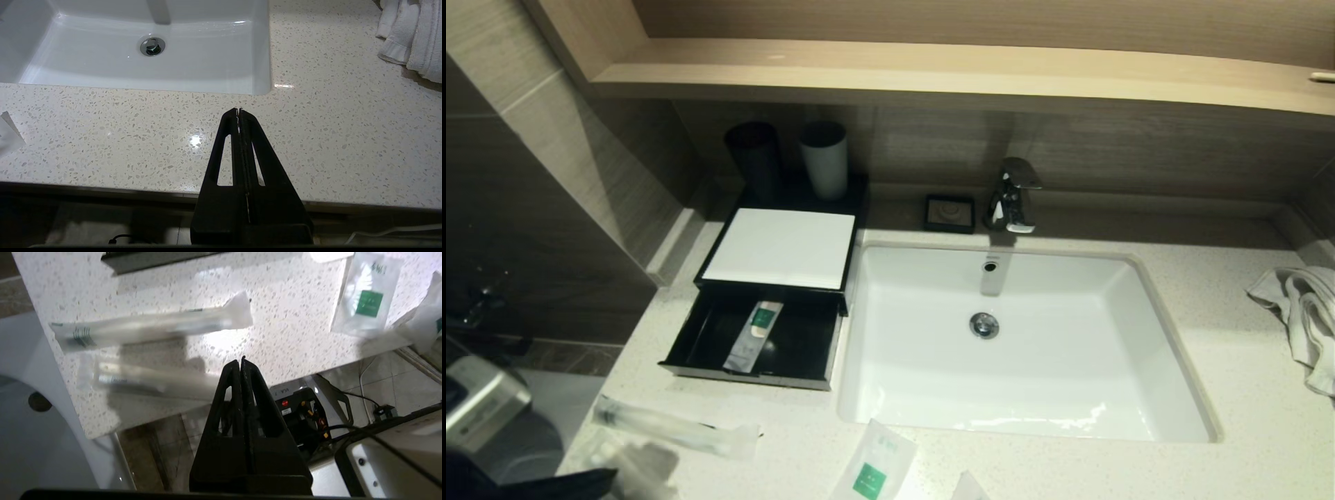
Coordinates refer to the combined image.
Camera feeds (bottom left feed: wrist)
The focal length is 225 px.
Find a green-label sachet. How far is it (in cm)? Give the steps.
Pixel: (367, 297)
Edge pixels: (344, 288), (391, 302)
Apparent size = √((391 - 344)² + (302 - 288)²) = 49 px
Physical size ≈ 6.3 cm
Distance = focal length × physical size / apparent size = 225 × 6.3 / 49 = 28.9 cm
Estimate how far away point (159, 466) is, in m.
0.603
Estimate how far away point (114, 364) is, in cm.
25.9
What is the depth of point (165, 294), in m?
0.258
